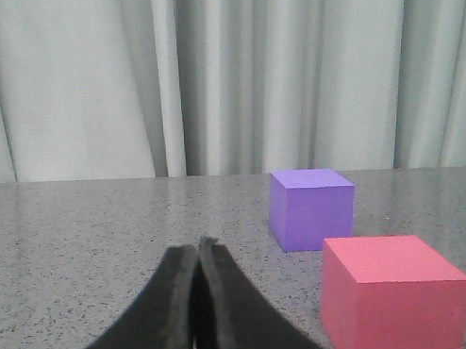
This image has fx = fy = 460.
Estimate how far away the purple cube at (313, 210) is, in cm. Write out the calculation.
Physical size ≈ 7.8 cm
Endpoints: (270, 210), (353, 210)
Size in pixels = 353 - 270 = 83 px
Depth = focal length * physical size / size in pixels = 460 * 7.8 / 83 = 43.2 cm
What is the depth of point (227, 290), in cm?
9.3
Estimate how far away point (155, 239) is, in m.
0.450
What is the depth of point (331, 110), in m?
0.687
